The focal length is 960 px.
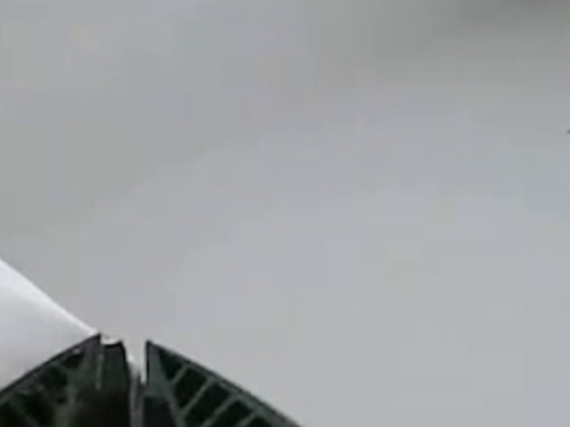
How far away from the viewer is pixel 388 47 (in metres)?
0.98

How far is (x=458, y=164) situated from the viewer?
0.70m

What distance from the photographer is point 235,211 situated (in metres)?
0.78

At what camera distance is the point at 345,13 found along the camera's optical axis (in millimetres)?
963

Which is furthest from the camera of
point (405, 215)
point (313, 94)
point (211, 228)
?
point (313, 94)

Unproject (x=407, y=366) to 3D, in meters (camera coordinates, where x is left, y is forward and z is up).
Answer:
(-0.064, 0.516, -0.081)

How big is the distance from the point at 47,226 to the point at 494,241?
476mm

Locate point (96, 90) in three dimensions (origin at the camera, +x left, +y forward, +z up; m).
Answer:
(0.183, 0.926, 0.120)

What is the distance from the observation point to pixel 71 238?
85.5cm

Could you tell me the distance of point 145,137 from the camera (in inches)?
36.79

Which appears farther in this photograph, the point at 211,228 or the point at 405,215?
the point at 211,228

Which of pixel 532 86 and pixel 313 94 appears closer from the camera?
pixel 532 86

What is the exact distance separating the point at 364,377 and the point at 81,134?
0.50 meters

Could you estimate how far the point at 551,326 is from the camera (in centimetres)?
49.5

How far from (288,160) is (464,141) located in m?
0.17

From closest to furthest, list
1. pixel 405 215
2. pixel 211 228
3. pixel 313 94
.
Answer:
1. pixel 405 215
2. pixel 211 228
3. pixel 313 94

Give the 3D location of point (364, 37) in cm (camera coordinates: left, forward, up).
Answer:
(-7.9, 97.3, 17.7)

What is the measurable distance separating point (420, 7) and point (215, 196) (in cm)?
31.6

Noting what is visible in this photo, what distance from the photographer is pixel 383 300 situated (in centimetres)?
58.1

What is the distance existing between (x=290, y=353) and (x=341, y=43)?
0.48m

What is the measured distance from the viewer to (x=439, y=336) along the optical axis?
1.727 feet

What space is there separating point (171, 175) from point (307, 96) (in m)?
0.16
